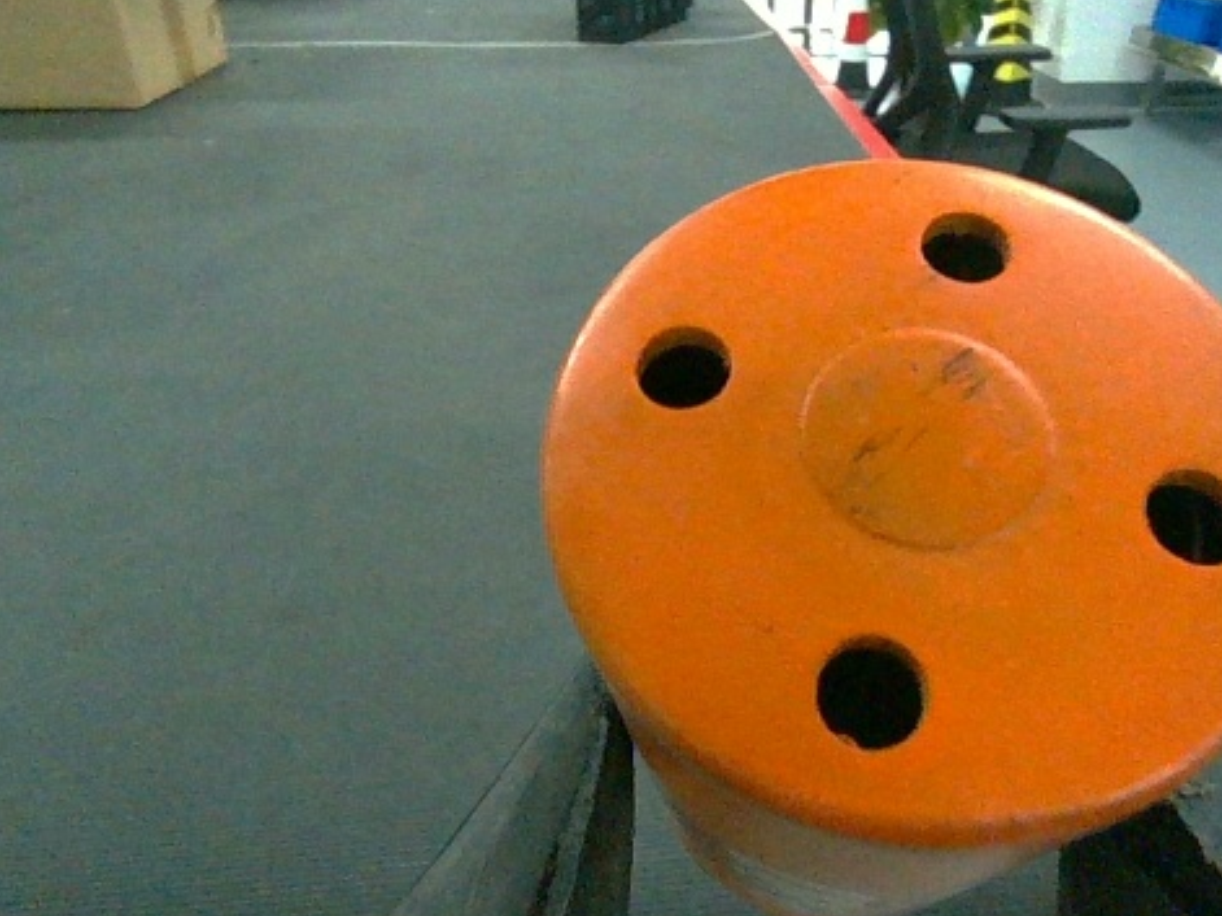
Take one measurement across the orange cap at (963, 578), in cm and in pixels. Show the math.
Physical span ≈ 4.6 cm
Opposite edges: (765, 181), (1089, 828)
Span in the image = √((1089 - 765)² + (828 - 181)²) = 724 px
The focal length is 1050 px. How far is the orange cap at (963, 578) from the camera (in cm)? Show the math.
Depth = focal length · physical span / span in the image = 1050 · 4.6 / 724 = 6.7 cm
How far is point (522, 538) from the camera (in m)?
0.47
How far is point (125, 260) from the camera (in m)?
0.77
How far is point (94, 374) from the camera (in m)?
0.61
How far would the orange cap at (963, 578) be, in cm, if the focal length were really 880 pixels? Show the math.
Depth = focal length · physical span / span in the image = 880 · 4.6 / 724 = 5.6 cm
